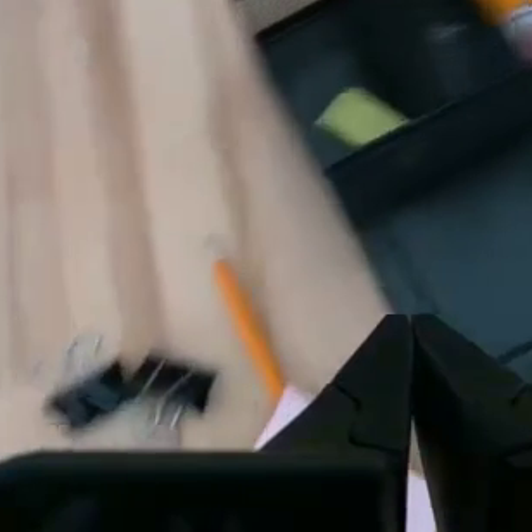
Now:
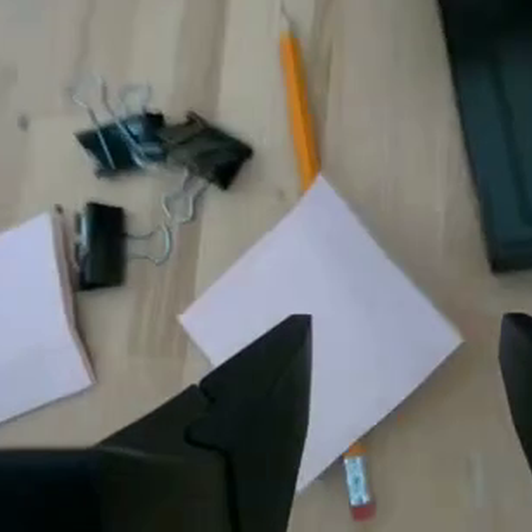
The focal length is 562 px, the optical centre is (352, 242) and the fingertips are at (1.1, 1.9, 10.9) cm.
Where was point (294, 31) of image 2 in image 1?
[223, 258]
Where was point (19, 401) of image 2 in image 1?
out of view
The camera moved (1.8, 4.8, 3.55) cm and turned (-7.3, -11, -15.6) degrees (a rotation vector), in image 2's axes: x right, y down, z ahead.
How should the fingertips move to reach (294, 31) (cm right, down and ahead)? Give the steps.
Same point in image 1: (223, 258)
Lens distortion: small
Corrected for the turn = (223, 258) rotated by (7.3, 11, 15.6) degrees = (341, 167)
Disparity in y = 167 - 31 = 136 px
Pixels from centre = 167 - 242 = -75 px
Depth = (focal length * move down - pixels from centre * move ahead) / disparity = (562 * 4.8 - (-75) * 3.55) / 136 = (2697.6 - (-266.25)) / 136 = 2963.85 / 136 = 21.8 cm
Right of the camera = (x - centre x) * depth / focal length = (294 - 352) * 21.8 / 562 = -2.2 cm
Down from the camera = (y - centre y) * depth / focal length = (31 - 242) * 21.8 / 562 = -8.2 cm
From the fingertips = (right, down, depth) - fingertips = (-2.2, -8.2, 21.8) - (1.1, 1.9, 10.9) = (-3.3, -10.1, 10.9) cm
Is that point where the fingertips would close? no
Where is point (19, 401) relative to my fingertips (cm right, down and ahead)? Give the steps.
Same point in image 1: out of view, so can't triangulate
Depth by eye ~ 21.7 cm
Right of the camera ~ -13.0 cm
Down from the camera ~ 6.2 cm
From the fingertips = (right, down, depth) - fingertips = (-13.0, 6.2, 21.7) - (1.1, 1.9, 10.9) = (-14.1, 4.3, 10.8) cm
Is that point where the fingertips would close? no
